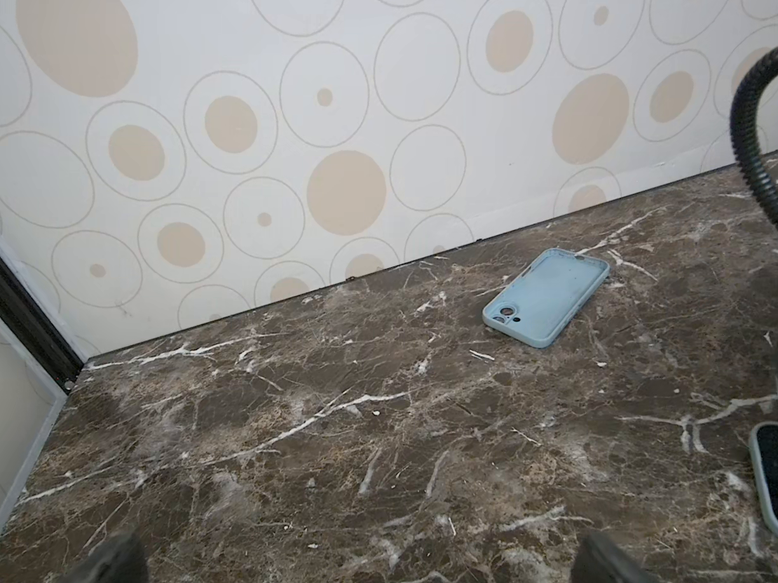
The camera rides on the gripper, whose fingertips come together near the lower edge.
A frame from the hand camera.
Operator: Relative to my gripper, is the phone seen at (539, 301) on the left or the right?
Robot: right
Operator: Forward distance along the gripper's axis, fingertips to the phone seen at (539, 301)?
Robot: 14 inches
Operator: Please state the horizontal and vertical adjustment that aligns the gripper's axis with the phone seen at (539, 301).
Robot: right by 8 inches; down by 4 inches
